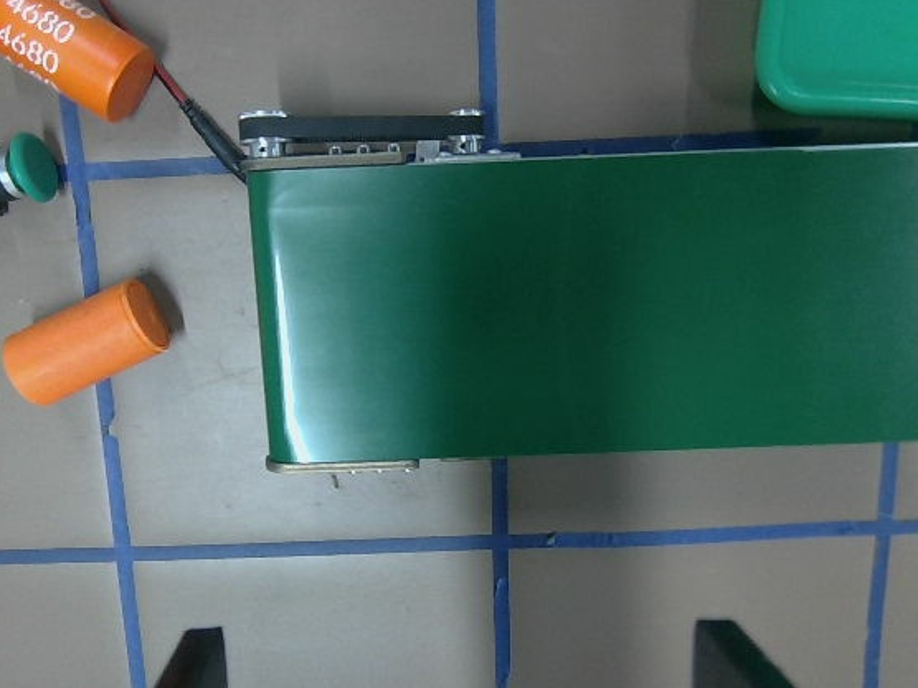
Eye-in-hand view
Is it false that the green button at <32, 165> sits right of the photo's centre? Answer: yes
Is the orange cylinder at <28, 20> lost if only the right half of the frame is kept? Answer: yes
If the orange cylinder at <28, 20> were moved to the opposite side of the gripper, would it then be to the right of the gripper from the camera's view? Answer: yes
